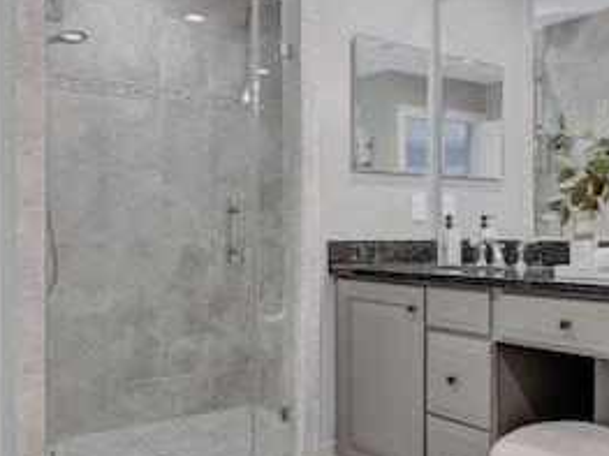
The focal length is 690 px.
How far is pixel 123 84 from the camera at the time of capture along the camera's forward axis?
12.3ft

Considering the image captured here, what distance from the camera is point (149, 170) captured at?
12.6 feet

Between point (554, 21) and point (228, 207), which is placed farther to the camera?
point (228, 207)

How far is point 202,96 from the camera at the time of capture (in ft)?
12.9

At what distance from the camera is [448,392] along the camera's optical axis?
233cm

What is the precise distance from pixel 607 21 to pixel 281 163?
1.41 meters

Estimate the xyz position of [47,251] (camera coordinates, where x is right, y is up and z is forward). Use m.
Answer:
(-0.83, -0.07, 2.44)

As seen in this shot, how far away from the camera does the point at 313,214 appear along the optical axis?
284cm

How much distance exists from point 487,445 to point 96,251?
2304 millimetres

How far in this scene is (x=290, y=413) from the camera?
286 centimetres

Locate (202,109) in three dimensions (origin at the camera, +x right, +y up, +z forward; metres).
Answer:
(-0.54, 0.65, 3.94)

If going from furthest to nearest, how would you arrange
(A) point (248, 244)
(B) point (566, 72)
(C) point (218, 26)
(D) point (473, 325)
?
(C) point (218, 26)
(A) point (248, 244)
(B) point (566, 72)
(D) point (473, 325)

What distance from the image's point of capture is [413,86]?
3.11m

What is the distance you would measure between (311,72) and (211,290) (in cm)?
153

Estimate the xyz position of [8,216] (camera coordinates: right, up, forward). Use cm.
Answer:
(-88, 4, 227)

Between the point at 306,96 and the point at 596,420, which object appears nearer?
the point at 596,420

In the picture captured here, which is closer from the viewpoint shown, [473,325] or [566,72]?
[473,325]

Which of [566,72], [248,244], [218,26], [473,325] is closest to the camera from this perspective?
[473,325]

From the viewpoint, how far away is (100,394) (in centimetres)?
365

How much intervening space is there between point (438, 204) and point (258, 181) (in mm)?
825

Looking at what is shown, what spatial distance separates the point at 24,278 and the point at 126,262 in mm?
1498

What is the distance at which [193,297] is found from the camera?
3.92 meters

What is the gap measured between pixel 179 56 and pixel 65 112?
2.18ft
